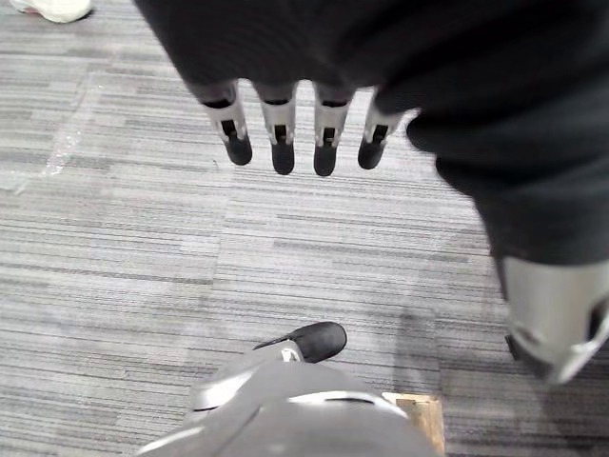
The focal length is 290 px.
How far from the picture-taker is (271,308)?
565mm

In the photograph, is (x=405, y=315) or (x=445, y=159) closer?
(x=445, y=159)

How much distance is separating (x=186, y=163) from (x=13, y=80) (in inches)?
21.04

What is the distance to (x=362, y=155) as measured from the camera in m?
0.161

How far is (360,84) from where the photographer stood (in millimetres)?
65

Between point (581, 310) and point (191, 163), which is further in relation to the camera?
point (191, 163)

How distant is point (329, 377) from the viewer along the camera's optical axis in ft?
0.730

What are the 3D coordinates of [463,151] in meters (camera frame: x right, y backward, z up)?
(0.035, -0.066, 0.020)

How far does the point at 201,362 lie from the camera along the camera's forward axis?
0.530 meters

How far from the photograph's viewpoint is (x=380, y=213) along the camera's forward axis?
2.144ft

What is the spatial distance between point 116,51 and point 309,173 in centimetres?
64.5

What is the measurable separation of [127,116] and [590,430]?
3.871 ft

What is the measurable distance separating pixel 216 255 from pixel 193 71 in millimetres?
558

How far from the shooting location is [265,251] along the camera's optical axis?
606 millimetres

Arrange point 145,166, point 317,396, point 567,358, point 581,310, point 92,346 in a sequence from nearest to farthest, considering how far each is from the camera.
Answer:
point 581,310, point 567,358, point 317,396, point 92,346, point 145,166

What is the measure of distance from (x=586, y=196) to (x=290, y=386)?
0.633ft

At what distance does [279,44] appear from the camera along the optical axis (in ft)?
0.209

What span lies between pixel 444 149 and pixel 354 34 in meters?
0.033

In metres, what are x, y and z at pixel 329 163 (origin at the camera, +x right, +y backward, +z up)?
(0.010, -0.172, 0.045)

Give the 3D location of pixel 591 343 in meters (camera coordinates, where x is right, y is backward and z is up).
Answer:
(0.114, -0.116, -0.043)

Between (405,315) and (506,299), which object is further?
(405,315)

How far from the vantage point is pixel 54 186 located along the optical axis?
64.2cm

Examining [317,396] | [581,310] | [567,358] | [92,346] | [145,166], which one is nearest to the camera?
[581,310]
